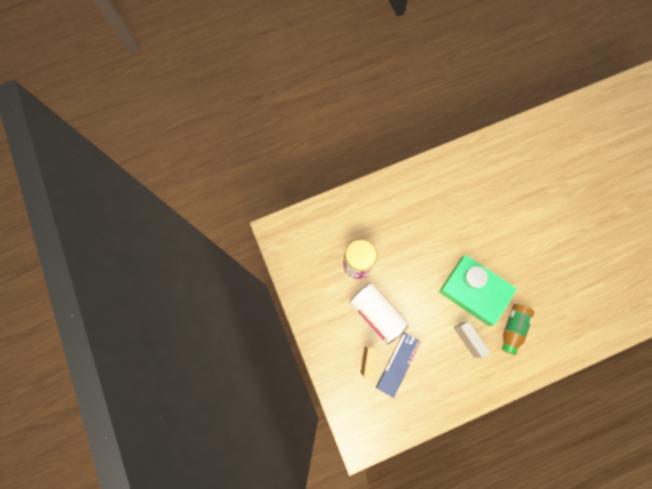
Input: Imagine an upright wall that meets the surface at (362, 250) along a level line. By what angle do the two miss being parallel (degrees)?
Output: approx. 90 deg
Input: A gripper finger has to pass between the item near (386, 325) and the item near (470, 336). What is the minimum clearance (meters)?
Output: approx. 0.10 metres
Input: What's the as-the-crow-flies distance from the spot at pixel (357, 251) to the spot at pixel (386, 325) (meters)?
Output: approx. 0.16 metres
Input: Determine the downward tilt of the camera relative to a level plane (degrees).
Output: approx. 77 deg
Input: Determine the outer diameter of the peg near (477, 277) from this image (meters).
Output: approx. 0.04 metres
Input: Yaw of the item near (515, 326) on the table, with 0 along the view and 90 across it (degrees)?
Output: approx. 28 deg
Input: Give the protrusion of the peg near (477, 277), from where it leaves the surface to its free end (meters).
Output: approx. 0.03 metres
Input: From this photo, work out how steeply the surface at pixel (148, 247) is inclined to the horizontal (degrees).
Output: approx. 90 deg
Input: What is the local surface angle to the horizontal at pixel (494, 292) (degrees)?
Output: approx. 0 deg
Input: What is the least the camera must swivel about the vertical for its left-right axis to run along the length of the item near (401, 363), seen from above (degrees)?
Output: approx. 61 deg
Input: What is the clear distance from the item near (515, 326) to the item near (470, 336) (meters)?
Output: approx. 0.04 metres
